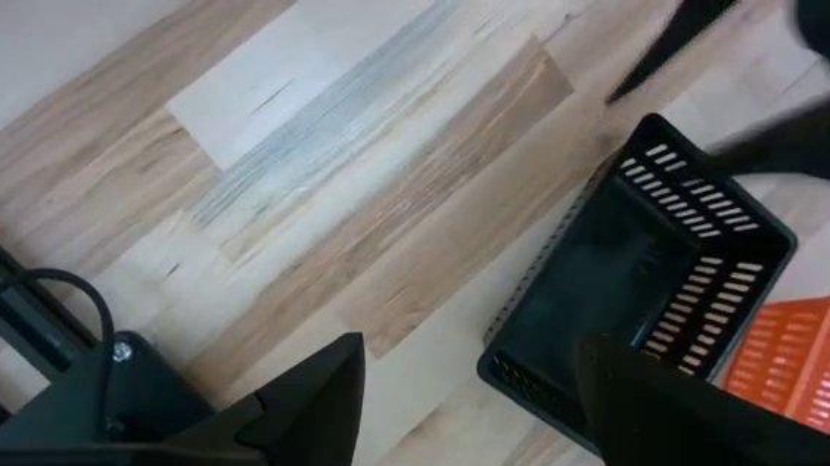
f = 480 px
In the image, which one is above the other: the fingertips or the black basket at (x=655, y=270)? The black basket at (x=655, y=270).
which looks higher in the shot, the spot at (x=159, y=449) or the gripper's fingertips The gripper's fingertips.
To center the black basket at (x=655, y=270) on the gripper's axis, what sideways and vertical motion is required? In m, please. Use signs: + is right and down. [+0.133, +0.047]
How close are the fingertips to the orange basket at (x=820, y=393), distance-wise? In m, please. 0.350
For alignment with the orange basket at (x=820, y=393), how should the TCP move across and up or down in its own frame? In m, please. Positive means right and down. [+0.263, +0.137]
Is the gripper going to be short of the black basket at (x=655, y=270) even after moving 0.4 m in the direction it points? Nope.
